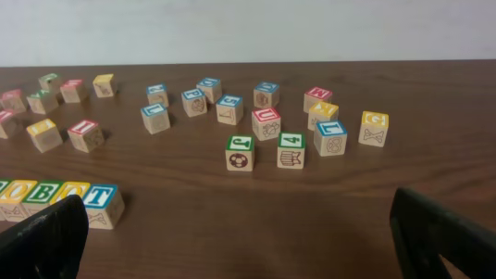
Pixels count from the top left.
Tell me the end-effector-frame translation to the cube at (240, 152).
0.8 centimeters to the right, 11.1 centimeters down, 21.6 centimeters forward
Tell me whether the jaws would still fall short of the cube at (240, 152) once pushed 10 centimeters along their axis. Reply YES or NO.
YES
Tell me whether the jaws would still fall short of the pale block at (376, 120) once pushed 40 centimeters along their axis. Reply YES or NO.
NO
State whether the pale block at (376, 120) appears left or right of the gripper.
Right
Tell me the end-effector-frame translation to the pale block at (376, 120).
17.4 centimeters to the right, 9.2 centimeters down, 25.6 centimeters forward
